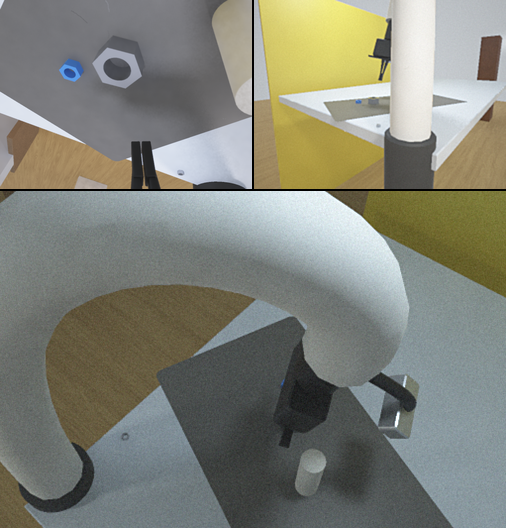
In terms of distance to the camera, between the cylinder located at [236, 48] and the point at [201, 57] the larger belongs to the point at [201, 57].
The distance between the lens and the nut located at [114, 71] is 7 inches.
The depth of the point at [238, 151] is 10 inches.
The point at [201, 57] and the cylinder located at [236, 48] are 3 inches apart.
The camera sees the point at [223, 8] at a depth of 5 inches.
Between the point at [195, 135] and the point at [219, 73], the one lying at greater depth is the point at [195, 135].
